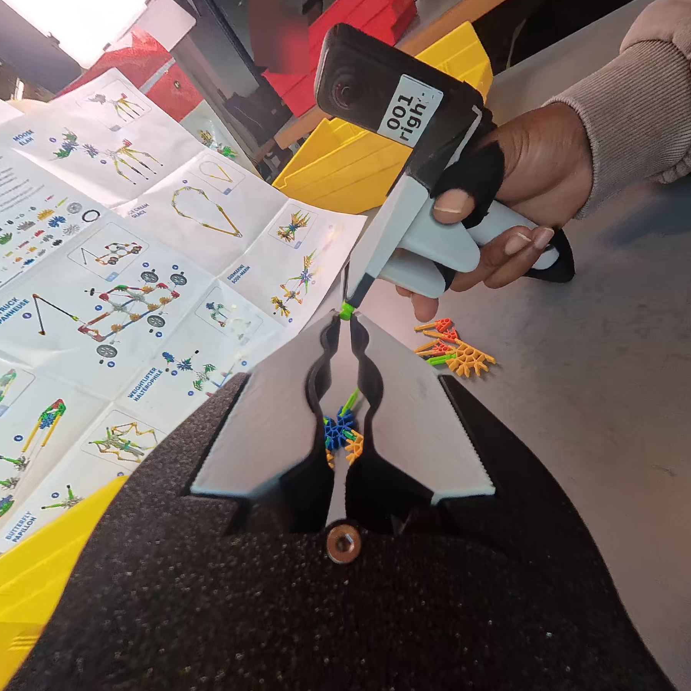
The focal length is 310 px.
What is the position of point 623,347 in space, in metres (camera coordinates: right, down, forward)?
(0.167, 0.002, 0.183)

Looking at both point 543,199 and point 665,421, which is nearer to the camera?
point 665,421

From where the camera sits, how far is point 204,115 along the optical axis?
0.521 metres

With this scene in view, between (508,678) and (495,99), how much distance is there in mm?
636

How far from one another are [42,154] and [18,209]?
0.272 ft

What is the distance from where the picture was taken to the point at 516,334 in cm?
22.7

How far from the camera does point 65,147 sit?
1.267 ft

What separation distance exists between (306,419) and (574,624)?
60 mm

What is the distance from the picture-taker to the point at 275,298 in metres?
0.434

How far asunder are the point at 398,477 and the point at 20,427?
0.425 meters

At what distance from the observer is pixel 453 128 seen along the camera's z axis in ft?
0.491

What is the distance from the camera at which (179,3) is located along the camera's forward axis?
0.511 metres

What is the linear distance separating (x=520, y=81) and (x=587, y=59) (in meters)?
0.090

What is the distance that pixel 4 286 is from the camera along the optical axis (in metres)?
0.317

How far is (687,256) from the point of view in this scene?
192 millimetres

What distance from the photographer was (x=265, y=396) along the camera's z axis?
8.8 cm

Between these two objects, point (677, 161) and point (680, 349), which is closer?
point (680, 349)

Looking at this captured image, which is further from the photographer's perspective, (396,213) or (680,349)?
(680,349)

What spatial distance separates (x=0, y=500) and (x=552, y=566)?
1.598 feet

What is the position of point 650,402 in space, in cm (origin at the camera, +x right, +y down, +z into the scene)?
(16.2, 3.0, 16.1)

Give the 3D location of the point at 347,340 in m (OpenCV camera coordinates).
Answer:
(0.002, -0.005, 0.335)

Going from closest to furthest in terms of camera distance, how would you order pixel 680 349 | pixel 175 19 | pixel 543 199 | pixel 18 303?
1. pixel 680 349
2. pixel 543 199
3. pixel 18 303
4. pixel 175 19

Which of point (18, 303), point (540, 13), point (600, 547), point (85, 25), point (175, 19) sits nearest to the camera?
point (600, 547)
